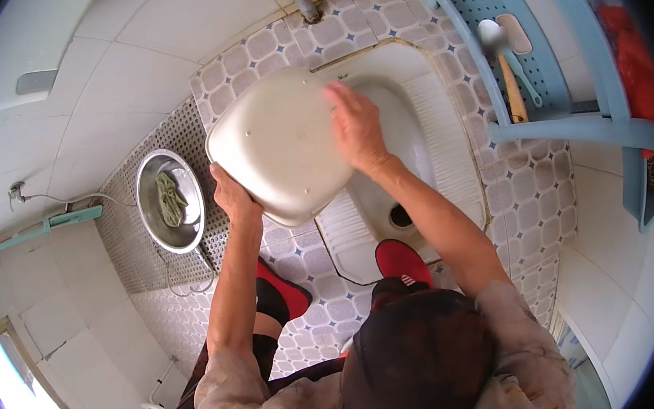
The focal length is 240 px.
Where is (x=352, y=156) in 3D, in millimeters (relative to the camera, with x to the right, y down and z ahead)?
(40, -74, 367)

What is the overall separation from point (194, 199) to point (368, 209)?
53.6cm

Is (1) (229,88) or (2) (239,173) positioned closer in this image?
(2) (239,173)

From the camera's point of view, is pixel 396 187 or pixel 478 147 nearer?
pixel 396 187

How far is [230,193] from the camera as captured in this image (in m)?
0.372

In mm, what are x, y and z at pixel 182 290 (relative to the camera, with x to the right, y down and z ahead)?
(-592, 356, 815)

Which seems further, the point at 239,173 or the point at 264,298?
the point at 264,298

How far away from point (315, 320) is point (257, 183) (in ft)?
1.394

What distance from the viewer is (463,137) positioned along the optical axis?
1.396ft

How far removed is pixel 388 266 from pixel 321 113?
0.336 metres

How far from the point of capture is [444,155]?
0.449 m

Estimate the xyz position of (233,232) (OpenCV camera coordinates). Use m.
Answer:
(-0.148, 0.045, 0.359)

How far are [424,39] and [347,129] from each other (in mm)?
293

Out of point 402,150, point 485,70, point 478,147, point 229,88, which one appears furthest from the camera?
point 402,150

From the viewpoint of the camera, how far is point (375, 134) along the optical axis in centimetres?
36.5

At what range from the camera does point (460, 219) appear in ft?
1.037

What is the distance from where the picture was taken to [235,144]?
1.159 ft

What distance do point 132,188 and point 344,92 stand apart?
91.2 cm

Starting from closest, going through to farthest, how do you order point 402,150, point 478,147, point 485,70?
point 485,70 < point 478,147 < point 402,150

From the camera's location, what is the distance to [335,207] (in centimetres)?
51.9

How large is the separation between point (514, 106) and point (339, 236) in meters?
0.459

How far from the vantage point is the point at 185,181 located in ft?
2.190

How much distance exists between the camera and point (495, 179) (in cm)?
42.8
